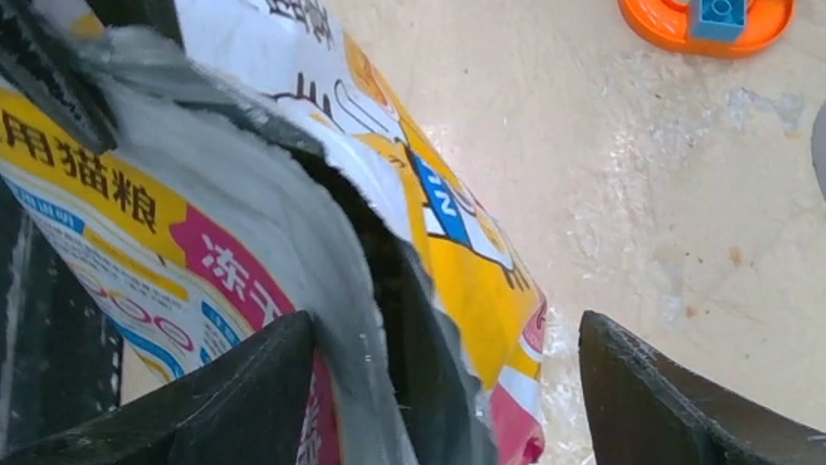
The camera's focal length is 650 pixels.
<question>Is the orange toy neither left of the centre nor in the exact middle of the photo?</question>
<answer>Yes</answer>
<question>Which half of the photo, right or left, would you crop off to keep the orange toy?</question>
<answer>Left</answer>
